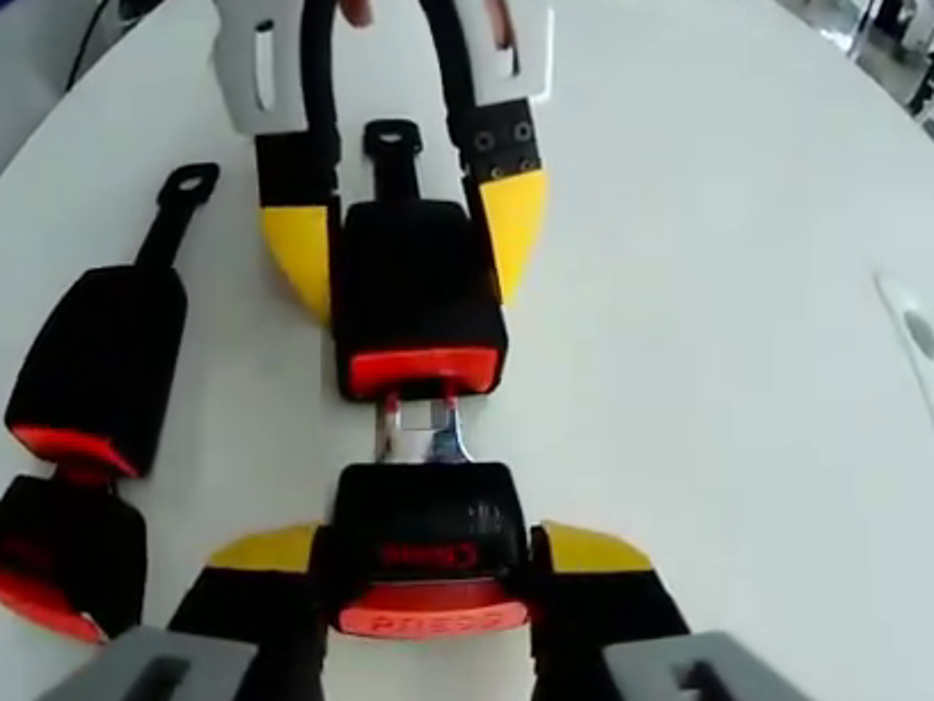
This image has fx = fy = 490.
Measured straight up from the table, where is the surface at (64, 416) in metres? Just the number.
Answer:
0.033
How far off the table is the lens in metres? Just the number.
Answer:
0.145
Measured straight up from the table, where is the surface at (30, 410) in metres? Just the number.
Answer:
0.034
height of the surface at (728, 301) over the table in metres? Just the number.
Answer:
0.000
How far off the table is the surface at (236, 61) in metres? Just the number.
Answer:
0.088
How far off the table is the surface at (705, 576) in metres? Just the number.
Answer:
0.000
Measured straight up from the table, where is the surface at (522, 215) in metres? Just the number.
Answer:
0.042
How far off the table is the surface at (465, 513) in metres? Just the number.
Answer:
0.025
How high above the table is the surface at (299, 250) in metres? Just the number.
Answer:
0.033
